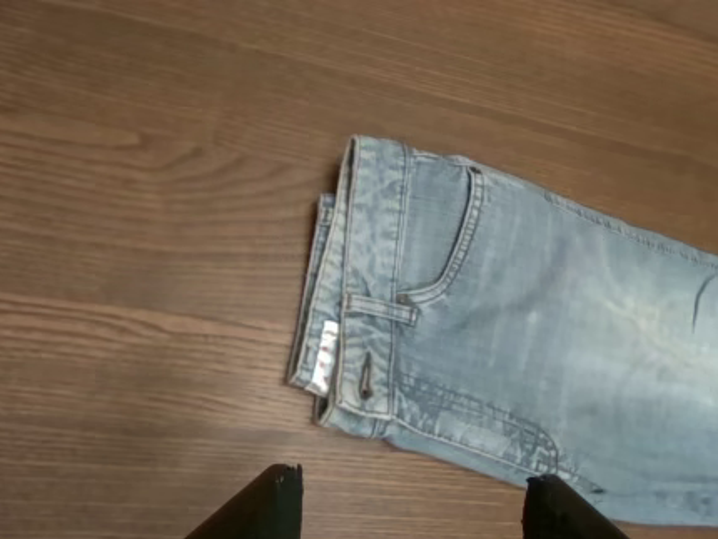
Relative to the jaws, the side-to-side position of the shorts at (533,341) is 0.087 m right.
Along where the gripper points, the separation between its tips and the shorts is 0.283 m.
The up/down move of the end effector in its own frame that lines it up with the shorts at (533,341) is 0.134 m down.
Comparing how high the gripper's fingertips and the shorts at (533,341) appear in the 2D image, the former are lower.
